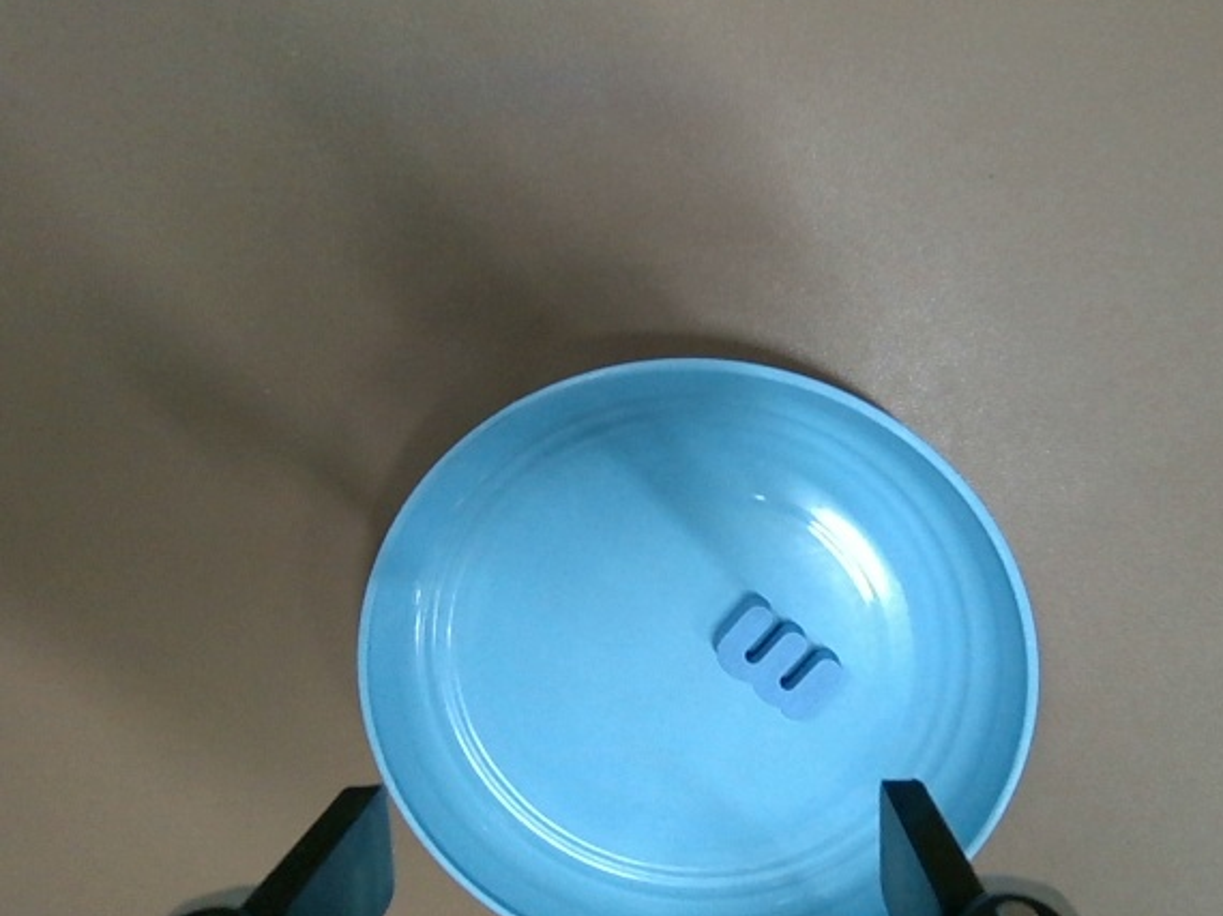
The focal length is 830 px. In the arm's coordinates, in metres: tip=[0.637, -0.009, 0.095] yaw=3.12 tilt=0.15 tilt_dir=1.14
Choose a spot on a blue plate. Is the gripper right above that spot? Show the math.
Blue plate: pixel (689, 599)
Spot straight below the gripper: (670, 610)
Gap right in the picture ≈ 0.006 m
Gap up in the picture ≈ 0.004 m
Picture right, in the arm's axes = (cos(yaw), sin(yaw)) = (cos(3.12), sin(3.12)) = (-1.000, 0.022)
Picture up, in the arm's axes = (-sin(yaw), cos(yaw)) = (-0.022, -1.000)
Move = gap right × picture right + gap up × picture up = 0.006 × (-1.000, 0.022) + 0.004 × (-0.022, -1.000) = (-0.006, -0.004) m
New position = tip + move = (0.637, -0.009) + (-0.006, -0.004) = (0.631, -0.013) m
Length of the move = √((-0.006)² + (-0.004)²) = 0.007 m
Lined up (within 0.02 m)? 0.007 < 0.02, so yes
